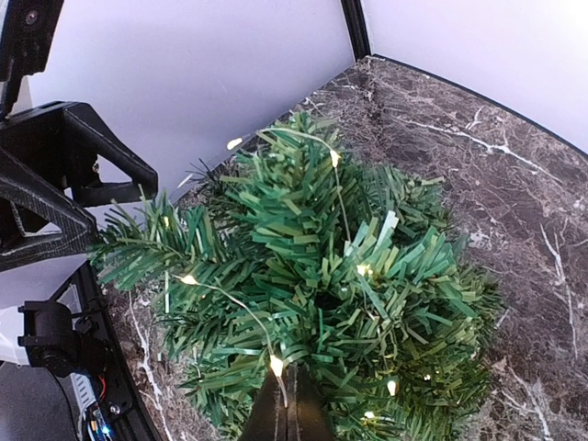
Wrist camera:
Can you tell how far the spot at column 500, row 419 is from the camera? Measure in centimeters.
~22.1 centimeters

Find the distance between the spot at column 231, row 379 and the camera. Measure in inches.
~4.1 inches

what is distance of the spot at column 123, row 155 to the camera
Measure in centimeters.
~14.7 centimeters

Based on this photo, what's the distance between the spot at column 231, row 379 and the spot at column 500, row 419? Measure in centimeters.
~29.8 centimeters

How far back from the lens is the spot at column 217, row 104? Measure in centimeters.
~52.5 centimeters

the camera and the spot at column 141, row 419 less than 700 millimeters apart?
yes

